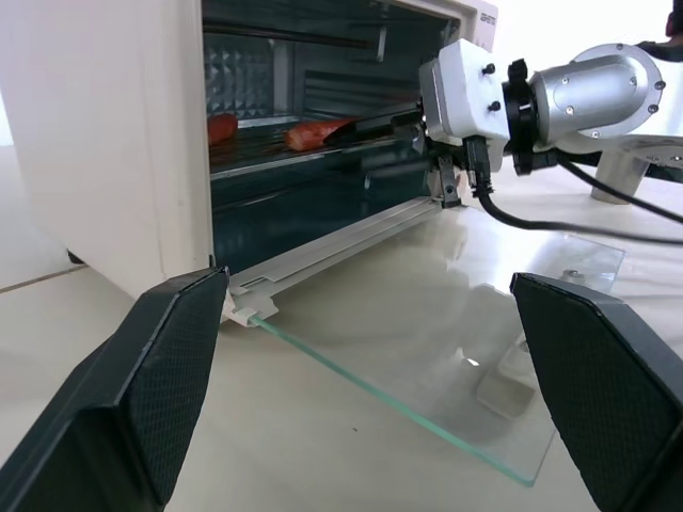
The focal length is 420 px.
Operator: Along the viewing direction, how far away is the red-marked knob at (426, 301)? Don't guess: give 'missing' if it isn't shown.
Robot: missing
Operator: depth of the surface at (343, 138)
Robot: Approx. 34.2 cm.
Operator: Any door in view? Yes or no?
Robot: Yes.
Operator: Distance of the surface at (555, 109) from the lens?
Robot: Approx. 24.5 cm.
